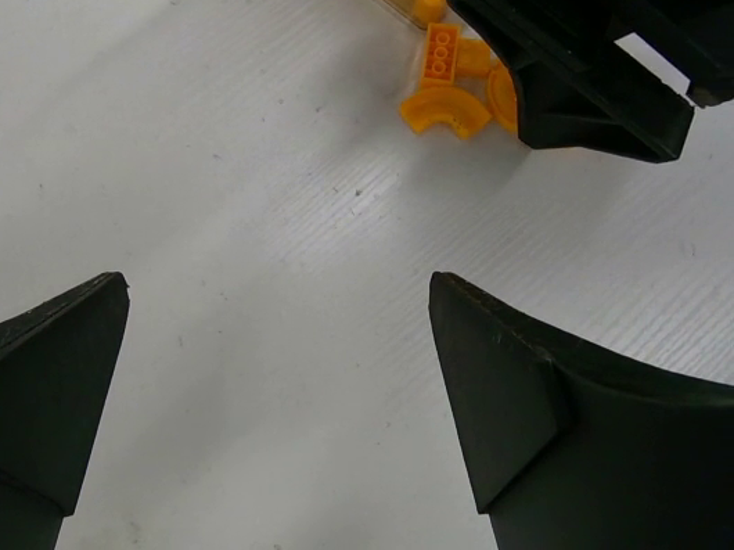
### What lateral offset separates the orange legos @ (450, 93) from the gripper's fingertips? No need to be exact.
8 cm to the right

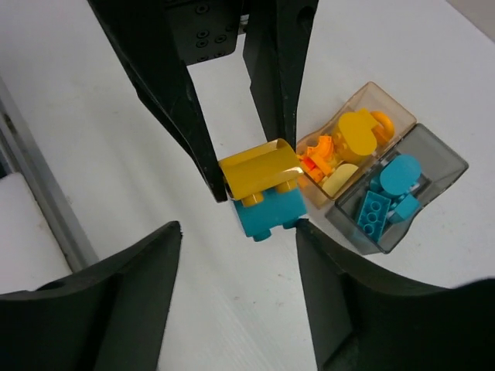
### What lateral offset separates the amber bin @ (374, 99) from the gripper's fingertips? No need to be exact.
17 cm to the right

